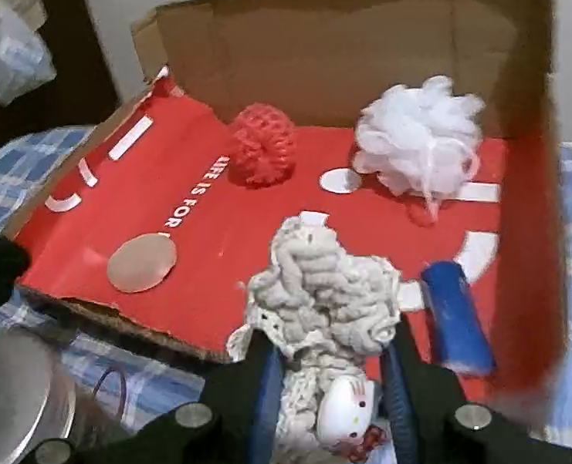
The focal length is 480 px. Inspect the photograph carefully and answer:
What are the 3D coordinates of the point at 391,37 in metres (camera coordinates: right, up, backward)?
(0.082, 0.155, -0.348)

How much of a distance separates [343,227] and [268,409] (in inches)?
9.60

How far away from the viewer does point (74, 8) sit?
1.455 meters

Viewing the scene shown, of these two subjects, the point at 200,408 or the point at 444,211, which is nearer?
the point at 200,408

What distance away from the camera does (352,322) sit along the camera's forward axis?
0.340ft

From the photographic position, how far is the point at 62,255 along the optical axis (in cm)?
34.4

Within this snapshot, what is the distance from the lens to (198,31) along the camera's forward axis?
0.415m

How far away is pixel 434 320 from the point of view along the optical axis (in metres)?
0.242

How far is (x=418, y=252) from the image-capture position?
295 mm

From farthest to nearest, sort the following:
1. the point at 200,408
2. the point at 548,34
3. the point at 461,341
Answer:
1. the point at 548,34
2. the point at 461,341
3. the point at 200,408

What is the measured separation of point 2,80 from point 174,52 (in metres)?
1.069

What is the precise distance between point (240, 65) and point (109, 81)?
1.492m

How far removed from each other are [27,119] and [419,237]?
148.2 cm

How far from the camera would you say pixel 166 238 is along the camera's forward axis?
0.345m

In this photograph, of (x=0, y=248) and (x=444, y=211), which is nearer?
(x=0, y=248)

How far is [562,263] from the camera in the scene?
0.173m

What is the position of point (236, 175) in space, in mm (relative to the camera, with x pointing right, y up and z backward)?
(-43, 48, -404)

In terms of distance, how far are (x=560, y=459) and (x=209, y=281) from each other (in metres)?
0.267

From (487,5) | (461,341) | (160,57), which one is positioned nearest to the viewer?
(461,341)

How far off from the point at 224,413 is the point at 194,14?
404 mm

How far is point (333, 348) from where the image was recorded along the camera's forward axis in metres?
0.105

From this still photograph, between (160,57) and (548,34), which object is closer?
(548,34)

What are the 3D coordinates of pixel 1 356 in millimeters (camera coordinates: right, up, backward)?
(-95, -42, -133)
